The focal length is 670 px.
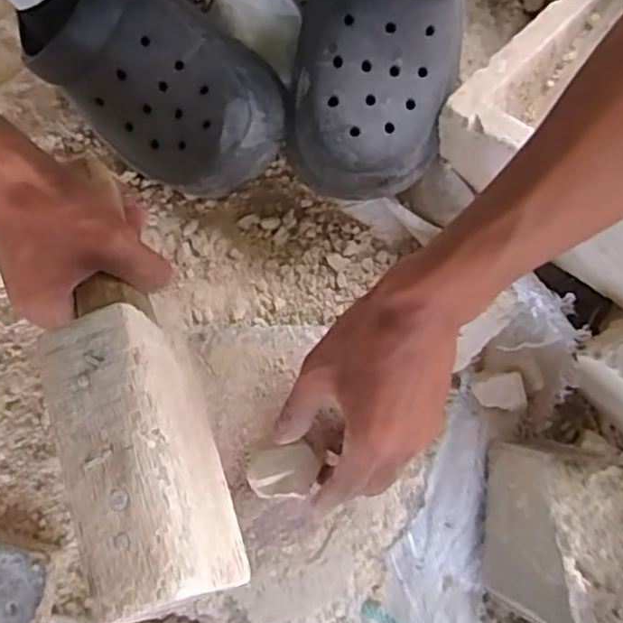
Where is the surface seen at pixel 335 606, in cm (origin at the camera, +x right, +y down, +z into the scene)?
(1.5, 18.3, 43.7)

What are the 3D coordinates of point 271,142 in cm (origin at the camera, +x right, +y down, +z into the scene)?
(-2.7, -11.5, 44.2)

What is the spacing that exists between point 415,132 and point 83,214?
0.225m

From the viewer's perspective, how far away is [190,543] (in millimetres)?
305

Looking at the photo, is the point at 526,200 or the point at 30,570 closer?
the point at 526,200

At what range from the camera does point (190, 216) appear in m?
0.500

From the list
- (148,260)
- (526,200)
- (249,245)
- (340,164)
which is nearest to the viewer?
(526,200)

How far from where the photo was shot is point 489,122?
42.3 cm

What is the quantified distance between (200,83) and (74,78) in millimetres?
90

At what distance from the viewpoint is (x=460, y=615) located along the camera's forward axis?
480 mm

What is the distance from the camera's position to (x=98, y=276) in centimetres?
36.7

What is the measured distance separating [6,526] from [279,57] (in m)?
0.389

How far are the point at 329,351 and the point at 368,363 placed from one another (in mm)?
26

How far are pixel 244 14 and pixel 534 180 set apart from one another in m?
0.299

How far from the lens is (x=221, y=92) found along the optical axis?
0.429 meters

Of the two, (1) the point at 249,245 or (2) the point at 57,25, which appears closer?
(2) the point at 57,25

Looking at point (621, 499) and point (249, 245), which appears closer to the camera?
point (621, 499)

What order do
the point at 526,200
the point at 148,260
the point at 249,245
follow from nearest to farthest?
the point at 526,200
the point at 148,260
the point at 249,245

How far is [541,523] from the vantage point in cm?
43.3

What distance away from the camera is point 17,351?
0.477 m

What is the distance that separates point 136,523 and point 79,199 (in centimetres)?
16.6

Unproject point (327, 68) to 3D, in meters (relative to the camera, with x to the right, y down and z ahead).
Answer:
(0.010, -0.161, 0.429)

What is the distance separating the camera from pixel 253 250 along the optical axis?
0.504m
